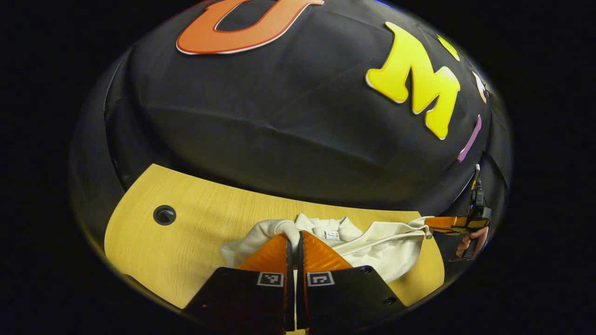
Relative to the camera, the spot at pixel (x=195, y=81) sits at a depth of 17 centimetres.
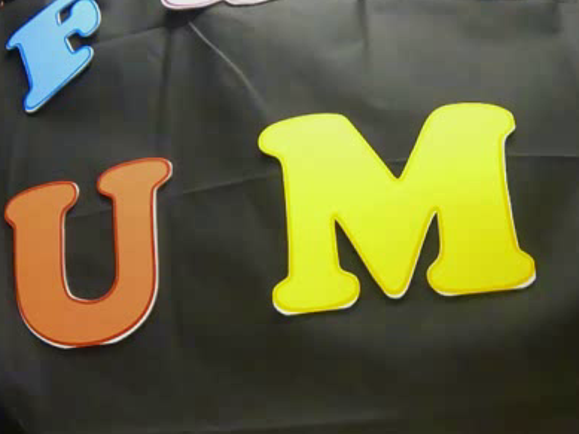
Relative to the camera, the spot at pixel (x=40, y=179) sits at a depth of 74 centimetres.
